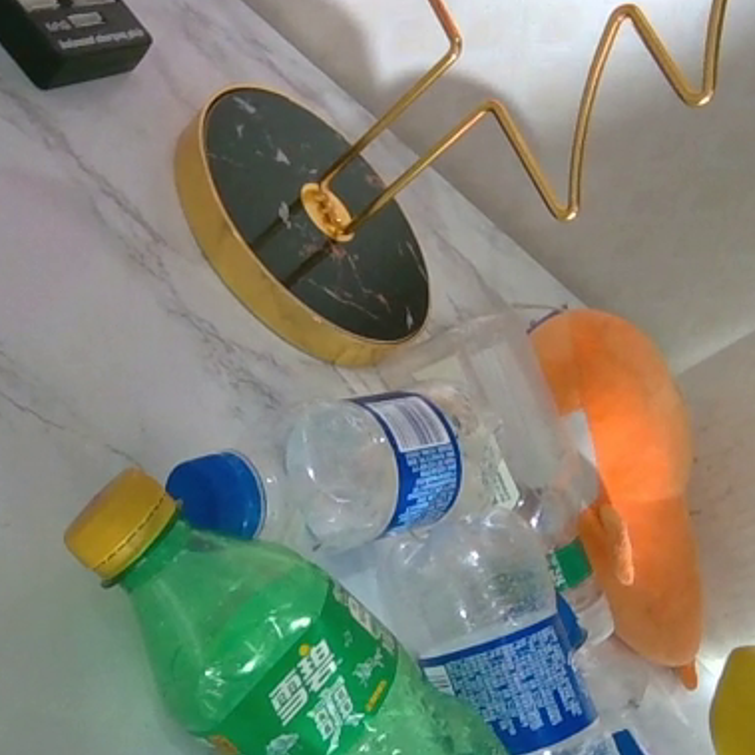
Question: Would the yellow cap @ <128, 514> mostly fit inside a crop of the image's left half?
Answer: yes

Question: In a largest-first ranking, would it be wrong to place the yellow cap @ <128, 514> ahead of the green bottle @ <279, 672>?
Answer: yes

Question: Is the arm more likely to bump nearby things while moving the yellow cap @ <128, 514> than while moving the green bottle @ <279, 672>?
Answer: no

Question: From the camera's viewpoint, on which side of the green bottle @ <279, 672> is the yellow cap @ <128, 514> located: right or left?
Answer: left

